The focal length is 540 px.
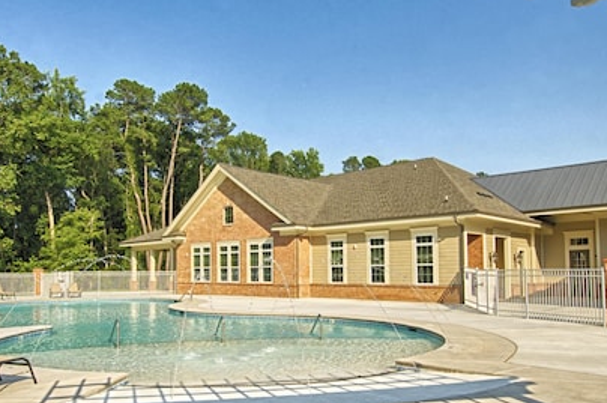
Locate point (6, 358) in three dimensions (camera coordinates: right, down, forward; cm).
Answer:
(-404, 213, 691)

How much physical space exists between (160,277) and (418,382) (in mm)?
26715

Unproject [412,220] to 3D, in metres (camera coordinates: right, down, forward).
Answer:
(4.19, 0.77, 21.51)

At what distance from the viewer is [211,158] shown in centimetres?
5034

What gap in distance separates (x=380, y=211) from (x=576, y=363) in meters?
15.1

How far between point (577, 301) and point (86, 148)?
111ft

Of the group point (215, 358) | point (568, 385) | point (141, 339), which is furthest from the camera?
point (141, 339)

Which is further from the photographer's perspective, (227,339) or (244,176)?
(244,176)

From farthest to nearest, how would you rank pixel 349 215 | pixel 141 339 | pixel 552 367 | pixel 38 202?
pixel 38 202 → pixel 349 215 → pixel 141 339 → pixel 552 367

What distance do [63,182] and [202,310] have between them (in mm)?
24469

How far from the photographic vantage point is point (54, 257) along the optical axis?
3582 cm

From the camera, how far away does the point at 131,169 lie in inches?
1789

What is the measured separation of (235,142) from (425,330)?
42717 millimetres

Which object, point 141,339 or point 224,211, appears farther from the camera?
point 224,211

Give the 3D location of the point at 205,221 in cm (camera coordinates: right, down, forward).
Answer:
(-539, 112, 2911)

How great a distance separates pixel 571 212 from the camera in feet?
77.8

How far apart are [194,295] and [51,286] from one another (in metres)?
7.73

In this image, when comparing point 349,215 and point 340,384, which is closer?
point 340,384

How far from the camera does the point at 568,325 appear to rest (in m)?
13.8

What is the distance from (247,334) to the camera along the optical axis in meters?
14.1

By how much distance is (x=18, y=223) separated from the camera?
40.7 metres

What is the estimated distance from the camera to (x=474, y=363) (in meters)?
8.40

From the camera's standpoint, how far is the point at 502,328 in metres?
13.2
